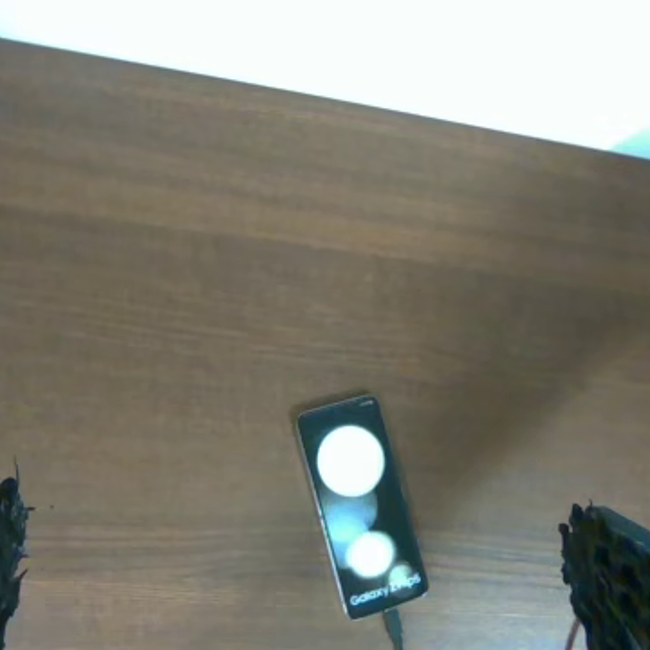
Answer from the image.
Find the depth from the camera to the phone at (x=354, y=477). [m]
0.473
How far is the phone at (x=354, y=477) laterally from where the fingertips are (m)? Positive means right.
0.039
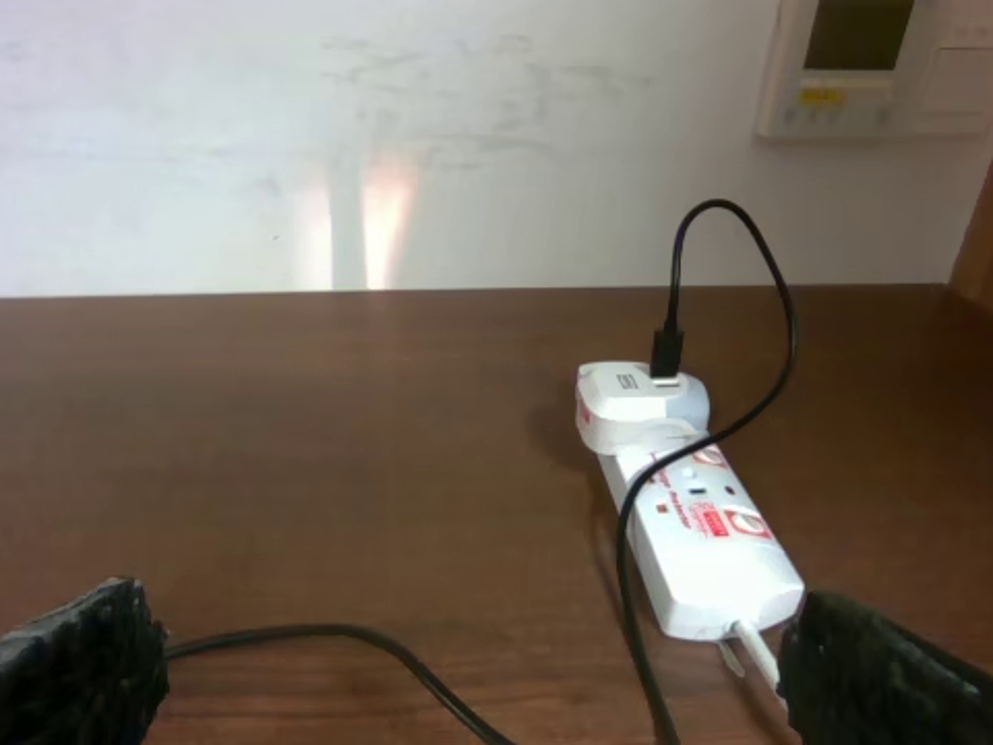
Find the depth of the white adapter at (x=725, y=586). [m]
0.290
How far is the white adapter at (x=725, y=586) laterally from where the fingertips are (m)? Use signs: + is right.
0.106
